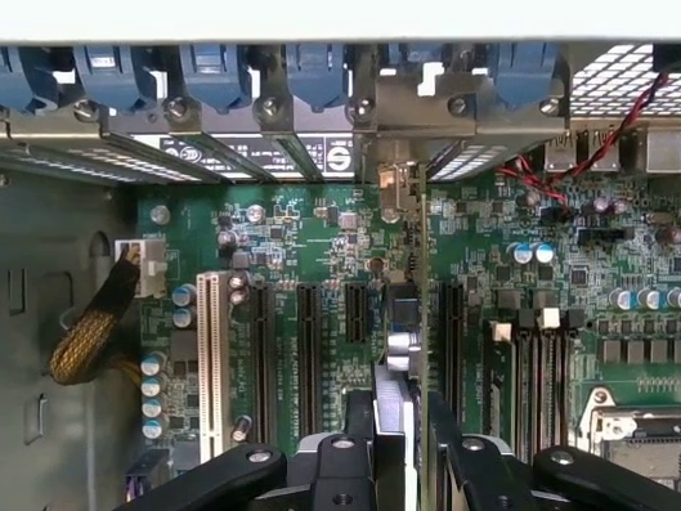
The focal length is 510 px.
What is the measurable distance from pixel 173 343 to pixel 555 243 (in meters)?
0.172

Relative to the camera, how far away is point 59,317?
181 millimetres

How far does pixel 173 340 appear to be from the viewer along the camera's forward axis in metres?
0.222

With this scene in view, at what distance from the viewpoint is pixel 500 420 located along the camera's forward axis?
0.221 metres

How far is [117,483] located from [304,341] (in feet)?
0.323

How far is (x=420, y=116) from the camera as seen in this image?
0.362ft

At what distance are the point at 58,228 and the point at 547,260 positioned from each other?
19.1cm

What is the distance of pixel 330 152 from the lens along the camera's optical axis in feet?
0.481

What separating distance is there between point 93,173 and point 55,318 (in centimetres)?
5.3

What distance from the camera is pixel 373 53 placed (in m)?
0.106

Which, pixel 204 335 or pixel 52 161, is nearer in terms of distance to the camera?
pixel 52 161

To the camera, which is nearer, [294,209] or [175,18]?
[175,18]

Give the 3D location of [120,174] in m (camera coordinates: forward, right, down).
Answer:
(0.181, -0.078, -0.029)

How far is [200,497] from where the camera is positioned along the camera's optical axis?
0.086m

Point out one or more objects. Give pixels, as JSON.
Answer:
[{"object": "gpu", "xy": [399, 381]}]

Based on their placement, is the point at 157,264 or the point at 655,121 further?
the point at 157,264

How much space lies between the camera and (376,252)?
0.728 feet

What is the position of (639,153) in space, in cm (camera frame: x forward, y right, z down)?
(19.3, 11.7, -4.0)
